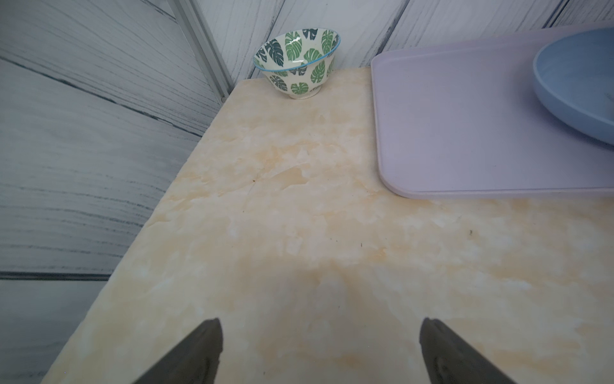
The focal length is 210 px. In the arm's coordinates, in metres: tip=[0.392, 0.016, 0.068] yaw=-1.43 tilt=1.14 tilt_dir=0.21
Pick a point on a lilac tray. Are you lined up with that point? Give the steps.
Lilac tray: pixel (470, 138)
Going straight down, the gripper lands at: (326, 343)
Gap right in the picture ≈ 0.151 m
Gap up in the picture ≈ 0.162 m
Picture right, in the arm's axes = (cos(yaw), sin(yaw)) = (cos(-1.43), sin(-1.43)) = (0.140, -0.990)
Picture up, in the arm's axes = (-sin(yaw), cos(yaw)) = (0.990, 0.140)
Move = gap right * picture right + gap up * picture up = 0.151 * (0.140, -0.990) + 0.162 * (0.990, 0.140) = (0.182, -0.127) m
Goal = tip + move = (0.392, 0.016) + (0.182, -0.127) = (0.574, -0.111) m
Distance to move = sqrt(0.182^2 + (-0.127)^2) = 0.222 m
Lined up (within 0.02 m)? 0.222 >= 0.02, so no
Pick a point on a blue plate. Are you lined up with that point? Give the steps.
Blue plate: pixel (557, 66)
Going straight down, the gripper lands at: (326, 343)
Gap right in the picture ≈ 0.269 m
Gap up in the picture ≈ 0.243 m
Picture right, in the arm's axes = (cos(yaw), sin(yaw)) = (cos(-1.43), sin(-1.43)) = (0.140, -0.990)
Picture up, in the arm's axes = (-sin(yaw), cos(yaw)) = (0.990, 0.140)
Move = gap right * picture right + gap up * picture up = 0.269 * (0.140, -0.990) + 0.243 * (0.990, 0.140) = (0.278, -0.232) m
Goal = tip + move = (0.392, 0.016) + (0.278, -0.232) = (0.670, -0.216) m
Distance to move = sqrt(0.278^2 + (-0.232)^2) = 0.362 m
Lined up (within 0.02 m)? 0.362 >= 0.02, so no
